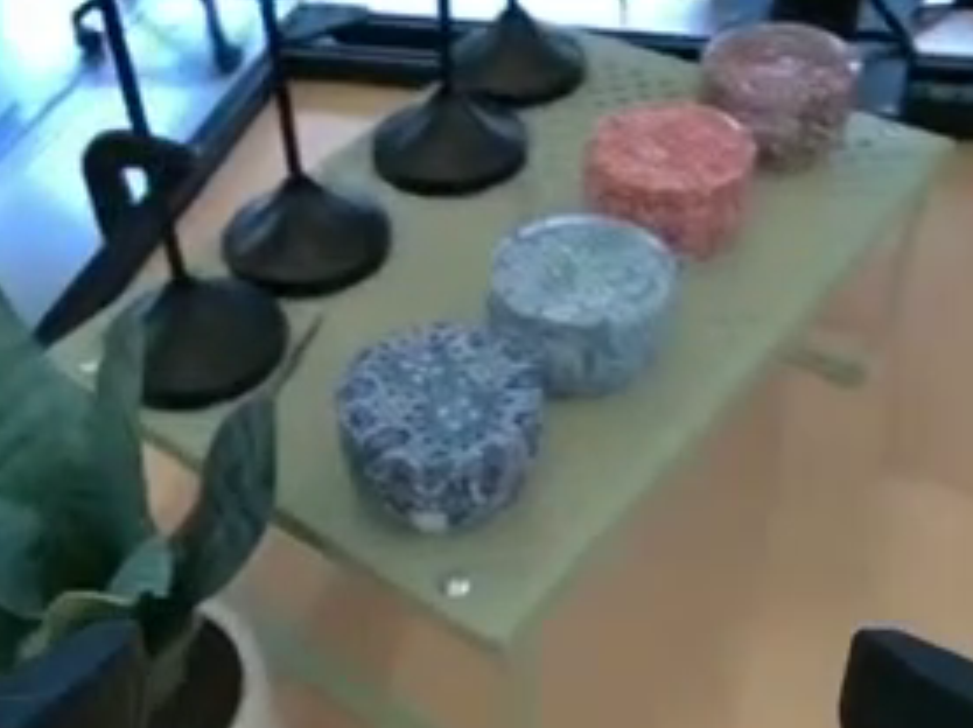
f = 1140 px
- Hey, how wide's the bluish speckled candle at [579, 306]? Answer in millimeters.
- roughly 59 millimeters
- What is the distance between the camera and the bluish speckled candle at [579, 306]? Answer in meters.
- roughly 0.361 meters
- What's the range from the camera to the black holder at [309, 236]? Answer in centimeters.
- roughly 44.2 centimeters
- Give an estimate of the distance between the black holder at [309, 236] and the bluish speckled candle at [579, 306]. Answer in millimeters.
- roughly 128 millimeters
